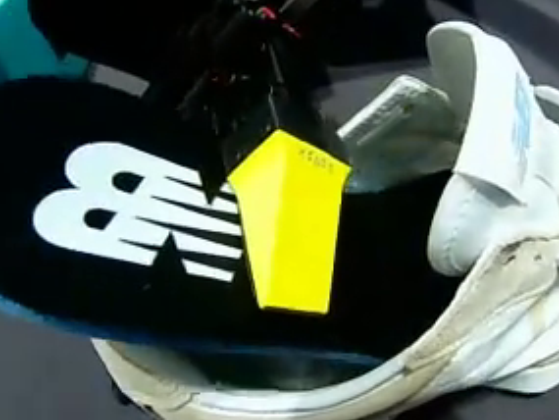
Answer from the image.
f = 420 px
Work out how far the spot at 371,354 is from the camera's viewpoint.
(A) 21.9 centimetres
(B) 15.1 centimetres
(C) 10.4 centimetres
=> (C)
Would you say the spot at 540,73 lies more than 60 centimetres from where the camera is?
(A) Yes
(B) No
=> (B)
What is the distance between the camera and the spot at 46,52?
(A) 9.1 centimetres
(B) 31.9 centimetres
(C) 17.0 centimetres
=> (B)
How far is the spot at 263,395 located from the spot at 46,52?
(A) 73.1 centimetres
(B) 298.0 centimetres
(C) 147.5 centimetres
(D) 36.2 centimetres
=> (D)
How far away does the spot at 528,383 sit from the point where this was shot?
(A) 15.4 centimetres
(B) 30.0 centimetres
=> (A)
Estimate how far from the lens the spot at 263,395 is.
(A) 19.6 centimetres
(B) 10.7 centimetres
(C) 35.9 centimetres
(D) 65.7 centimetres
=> (B)
